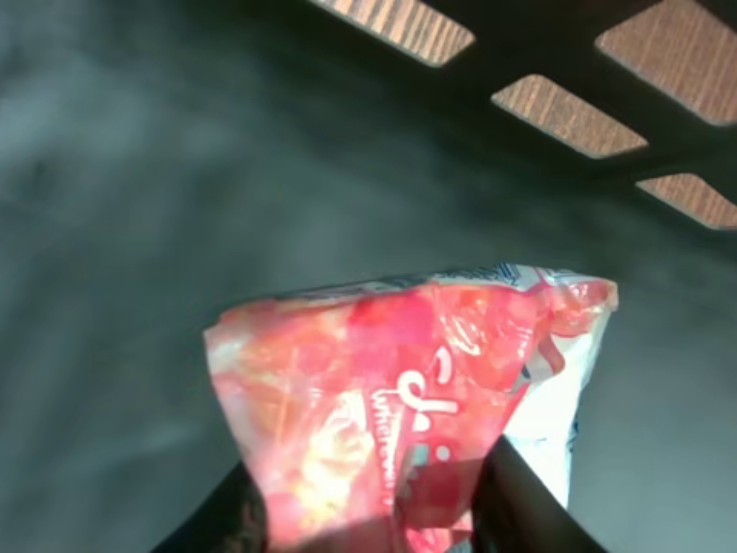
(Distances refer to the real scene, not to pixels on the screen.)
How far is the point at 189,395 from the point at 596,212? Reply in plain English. My estimate is 10.7 centimeters.
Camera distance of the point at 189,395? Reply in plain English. Roughly 11.2 centimeters.
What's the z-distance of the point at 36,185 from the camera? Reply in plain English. Maybe 9.9 centimeters.
